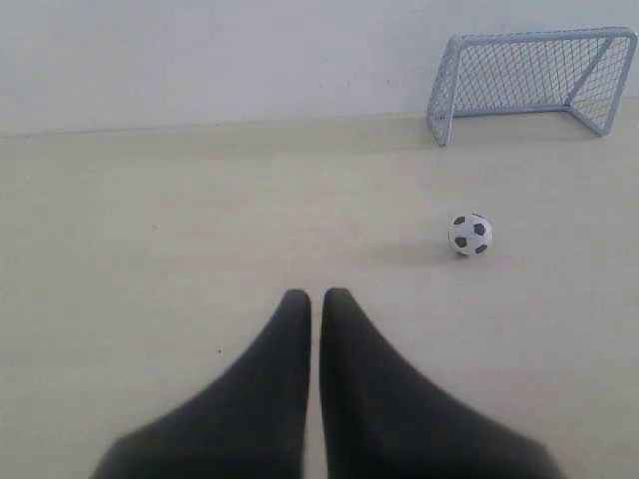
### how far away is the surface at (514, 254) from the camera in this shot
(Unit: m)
0.418 meters

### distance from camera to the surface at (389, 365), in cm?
8.1 centimeters

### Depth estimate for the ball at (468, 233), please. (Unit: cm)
39.9 centimeters

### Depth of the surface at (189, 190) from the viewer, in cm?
53.5 centimeters

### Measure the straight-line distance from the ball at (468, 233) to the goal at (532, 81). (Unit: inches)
14.1 inches

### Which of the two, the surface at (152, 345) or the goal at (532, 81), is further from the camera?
the goal at (532, 81)

